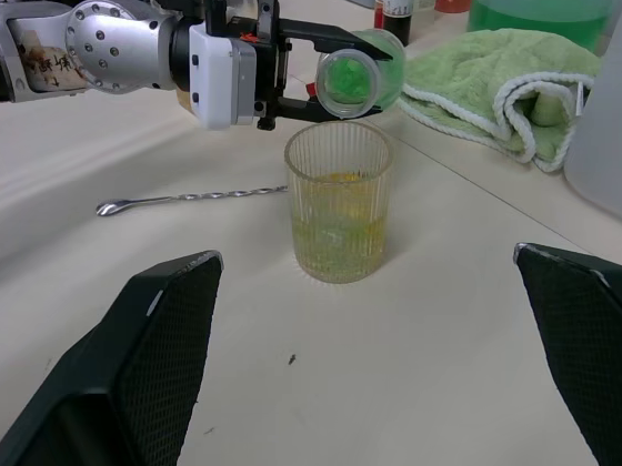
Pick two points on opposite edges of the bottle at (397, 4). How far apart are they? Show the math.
True span ~ 3.8 cm
Edge pixels: (384, 4), (412, 6)
Apparent span = sqrt((412 - 384)**2 + (6 - 4)**2) = 28 px
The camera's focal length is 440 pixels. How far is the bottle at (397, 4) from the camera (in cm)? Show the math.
Depth = focal length * true span / apparent span = 440 * 3.8 / 28 = 59.7 cm
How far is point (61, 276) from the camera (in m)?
0.322
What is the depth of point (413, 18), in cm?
62.1
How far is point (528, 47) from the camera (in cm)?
48.2
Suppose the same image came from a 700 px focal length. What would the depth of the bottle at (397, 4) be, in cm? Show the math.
Depth = focal length * true span / apparent span = 700 * 3.8 / 28 = 95.0 cm
